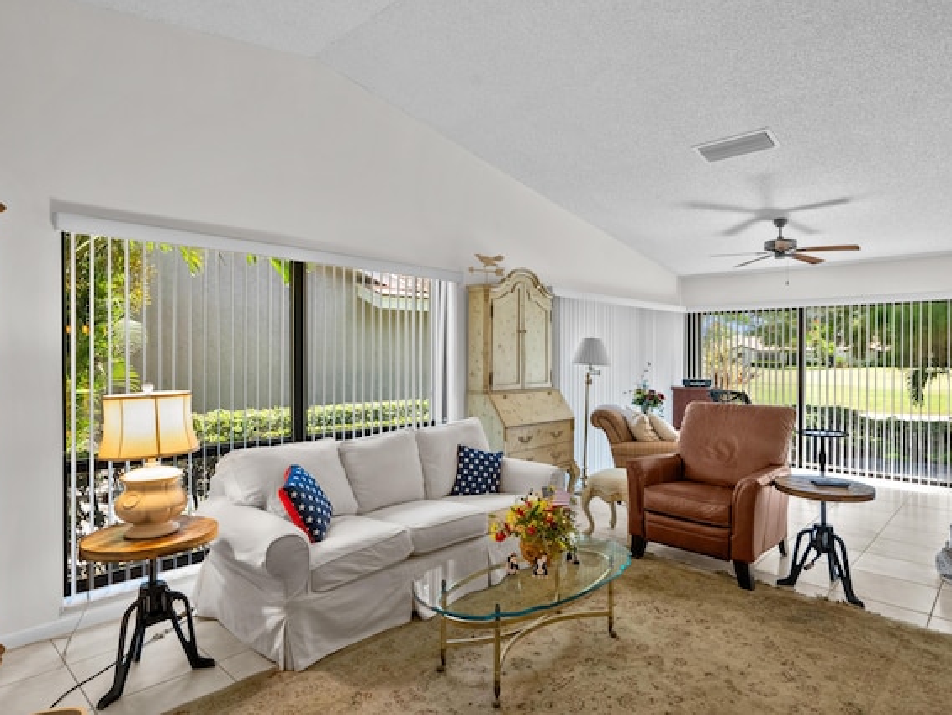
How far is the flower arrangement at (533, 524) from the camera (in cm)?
260.0
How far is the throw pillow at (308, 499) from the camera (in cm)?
290.4
